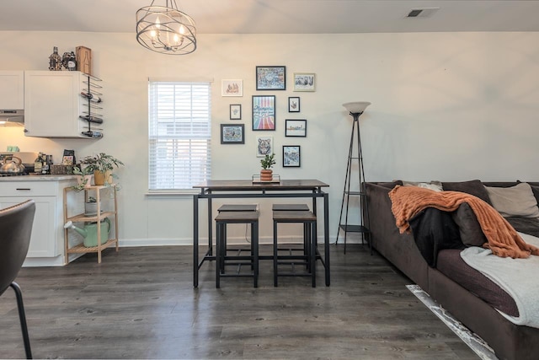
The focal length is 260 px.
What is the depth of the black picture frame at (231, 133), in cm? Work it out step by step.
Endpoints: (220, 133), (244, 133)
True size ≈ 32.2 cm
Size in the image = 244 - 220 = 24 px
Distance from the camera = focal length × true size / size in the image = 260 × 32.2 / 24 = 348.8 cm
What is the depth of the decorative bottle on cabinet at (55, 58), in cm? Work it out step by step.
Endpoints: (55, 46), (55, 70)
True size ≈ 28.7 cm
Size in the image = 70 - 46 = 24 px
Distance from the camera = focal length × true size / size in the image = 260 × 28.7 / 24 = 310.9 cm
